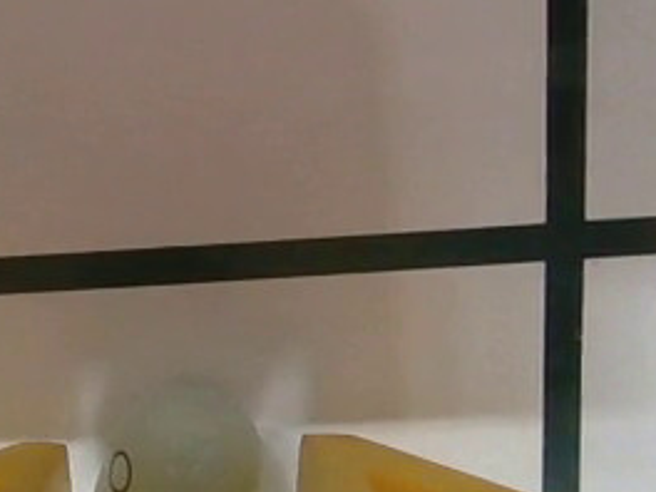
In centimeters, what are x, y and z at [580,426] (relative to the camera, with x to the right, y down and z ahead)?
(2.6, 1.8, 11.1)

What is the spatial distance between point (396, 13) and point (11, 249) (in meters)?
0.045

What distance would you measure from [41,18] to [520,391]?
0.062 metres

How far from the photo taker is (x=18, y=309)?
0.098 m

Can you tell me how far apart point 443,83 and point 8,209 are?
45 millimetres

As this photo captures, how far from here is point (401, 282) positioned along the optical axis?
103mm

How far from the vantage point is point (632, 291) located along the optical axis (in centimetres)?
10.7

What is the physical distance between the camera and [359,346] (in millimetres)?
105

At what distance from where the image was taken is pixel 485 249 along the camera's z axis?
10.4 centimetres

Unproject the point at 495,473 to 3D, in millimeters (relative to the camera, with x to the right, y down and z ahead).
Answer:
(17, 24, 112)

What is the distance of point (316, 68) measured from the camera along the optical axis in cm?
9.5

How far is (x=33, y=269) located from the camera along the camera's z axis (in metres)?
0.097

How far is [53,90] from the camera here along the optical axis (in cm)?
9.2

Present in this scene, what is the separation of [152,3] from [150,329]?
33 millimetres

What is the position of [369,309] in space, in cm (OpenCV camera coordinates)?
(0.4, 0.6, 10.4)

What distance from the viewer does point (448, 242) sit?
0.337 feet
